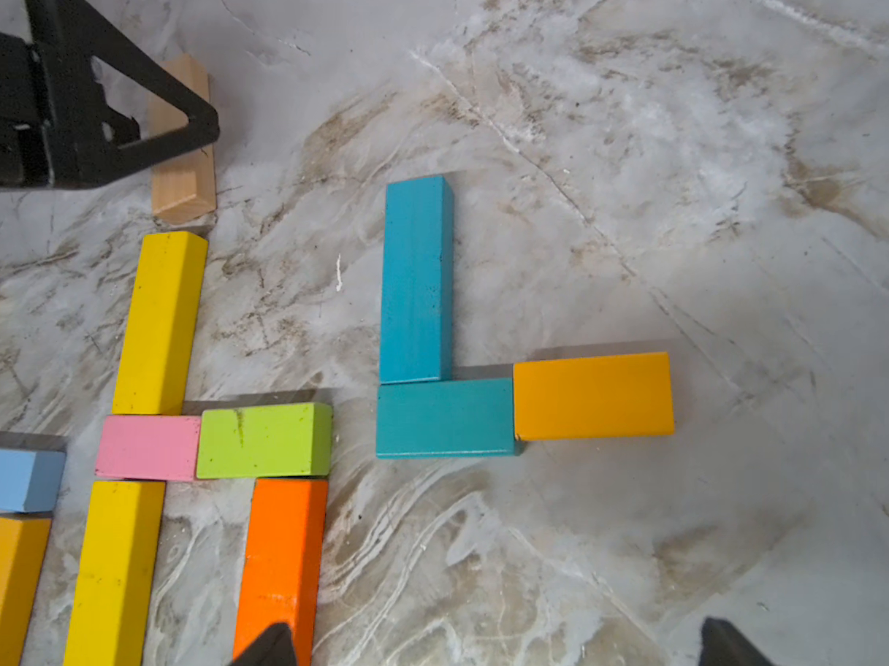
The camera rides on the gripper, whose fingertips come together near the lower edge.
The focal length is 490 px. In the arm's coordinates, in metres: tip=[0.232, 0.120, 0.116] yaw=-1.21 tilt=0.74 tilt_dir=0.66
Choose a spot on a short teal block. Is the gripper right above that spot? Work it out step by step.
Short teal block: pixel (444, 419)
Spot straight below the gripper: (573, 572)
Gap right in the image: about -0.048 m
Gap up in the image: about 0.056 m
Image right, in the arm's axes = (cos(yaw), sin(yaw)) = (cos(-1.21), sin(-1.21)) = (0.353, -0.936)
Image up, in the arm's axes = (-sin(yaw), cos(yaw)) = (0.936, 0.353)
Move = gap right * image right + gap up * image up = -0.048 * (0.353, -0.936) + 0.056 * (0.936, 0.353) = (0.035, 0.065) m
Goal = tip + move = (0.232, 0.120) + (0.035, 0.065) = (0.267, 0.185) m
Distance to move = sqrt(0.035^2 + 0.065^2) = 0.074 m
Lined up (within 0.02 m)? 0.074 >= 0.02, so no
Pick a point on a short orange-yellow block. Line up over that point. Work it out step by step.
Short orange-yellow block: pixel (593, 396)
Spot straight below the gripper: (573, 572)
Gap right in the image: about 0.012 m
Gap up in the image: about 0.062 m
Image right, in the arm's axes = (cos(yaw), sin(yaw)) = (cos(-1.21), sin(-1.21)) = (0.353, -0.936)
Image up, in the arm's axes = (-sin(yaw), cos(yaw)) = (0.936, 0.353)
Move = gap right * image right + gap up * image up = 0.012 * (0.353, -0.936) + 0.062 * (0.936, 0.353) = (0.062, 0.011) m
Goal = tip + move = (0.232, 0.120) + (0.062, 0.011) = (0.294, 0.131) m
Distance to move = sqrt(0.062^2 + 0.011^2) = 0.063 m
Lined up before the move (within 0.02 m)? 0.063 >= 0.02, so no
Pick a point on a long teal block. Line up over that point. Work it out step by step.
Long teal block: pixel (416, 278)
Spot straight below the gripper: (573, 572)
Gap right in the image: about -0.063 m
Gap up in the image: about 0.114 m
Image right, in the arm's axes = (cos(yaw), sin(yaw)) = (cos(-1.21), sin(-1.21)) = (0.353, -0.936)
Image up, in the arm's axes = (-sin(yaw), cos(yaw)) = (0.936, 0.353)
Move = gap right * image right + gap up * image up = -0.063 * (0.353, -0.936) + 0.114 * (0.936, 0.353) = (0.084, 0.099) m
Goal = tip + move = (0.232, 0.120) + (0.084, 0.099) = (0.316, 0.219) m
Distance to move = sqrt(0.084^2 + 0.099^2) = 0.130 m
Lined up before the move (within 0.02 m)? 0.130 >= 0.02, so no
